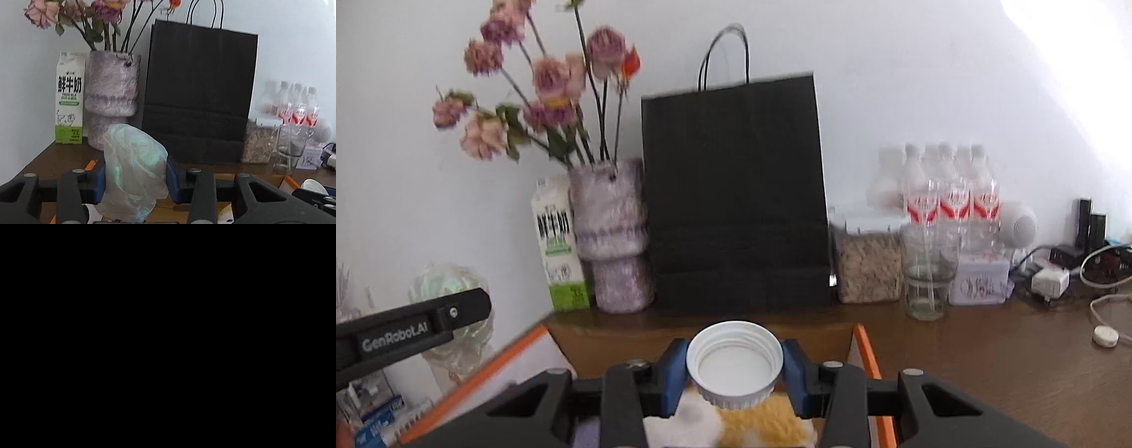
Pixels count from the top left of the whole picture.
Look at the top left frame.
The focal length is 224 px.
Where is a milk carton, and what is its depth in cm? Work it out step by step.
Location: (69, 97)
Endpoints: (67, 144), (71, 52)
Apparent size = √((71 - 67)² + (144 - 52)²) = 92 px
Physical size ≈ 23.6 cm
Depth = focal length × physical size / apparent size = 224 × 23.6 / 92 = 57.5 cm
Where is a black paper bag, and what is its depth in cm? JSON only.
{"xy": [199, 97], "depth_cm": 50.2}
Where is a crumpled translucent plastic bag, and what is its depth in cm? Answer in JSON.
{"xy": [133, 172], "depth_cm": 12.9}
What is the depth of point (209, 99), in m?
0.500
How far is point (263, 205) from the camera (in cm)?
6.4
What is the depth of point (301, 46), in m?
0.551
